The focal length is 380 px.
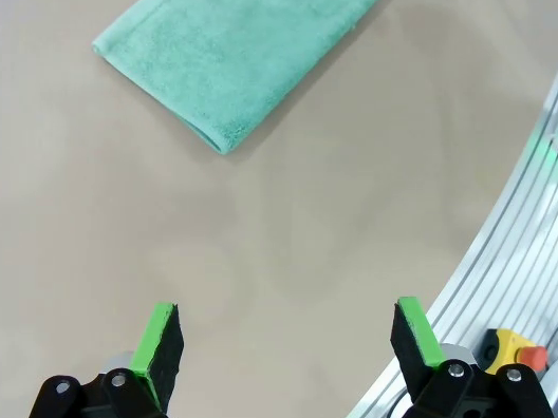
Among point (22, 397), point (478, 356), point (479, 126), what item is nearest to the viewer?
point (22, 397)

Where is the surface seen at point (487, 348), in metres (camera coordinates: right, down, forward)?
(0.318, 0.216, 0.502)

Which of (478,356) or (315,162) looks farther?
(478,356)

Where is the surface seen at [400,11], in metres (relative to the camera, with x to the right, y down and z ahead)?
(0.133, -0.219, 0.372)

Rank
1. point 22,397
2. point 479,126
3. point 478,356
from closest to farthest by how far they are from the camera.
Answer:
point 22,397 → point 479,126 → point 478,356

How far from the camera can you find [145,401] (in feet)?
0.277

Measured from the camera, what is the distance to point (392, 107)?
0.360 m

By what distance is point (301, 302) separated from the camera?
12.90 inches

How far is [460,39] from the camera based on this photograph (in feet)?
1.273

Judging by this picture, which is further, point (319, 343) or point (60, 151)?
point (319, 343)

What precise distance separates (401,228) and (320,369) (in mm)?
152

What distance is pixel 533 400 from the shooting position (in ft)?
0.249

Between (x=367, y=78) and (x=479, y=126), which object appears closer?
(x=367, y=78)

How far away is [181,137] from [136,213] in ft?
0.242

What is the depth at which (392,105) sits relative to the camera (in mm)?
360

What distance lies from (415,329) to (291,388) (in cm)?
24.4

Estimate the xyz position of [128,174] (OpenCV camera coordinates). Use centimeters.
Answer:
(-12.6, -2.8, 30.4)

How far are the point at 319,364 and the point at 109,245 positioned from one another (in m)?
0.211

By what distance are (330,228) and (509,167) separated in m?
0.239

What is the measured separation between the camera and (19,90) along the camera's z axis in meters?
0.285

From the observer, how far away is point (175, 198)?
311mm

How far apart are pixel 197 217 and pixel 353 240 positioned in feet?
0.457

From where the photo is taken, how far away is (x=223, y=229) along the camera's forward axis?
0.318 metres
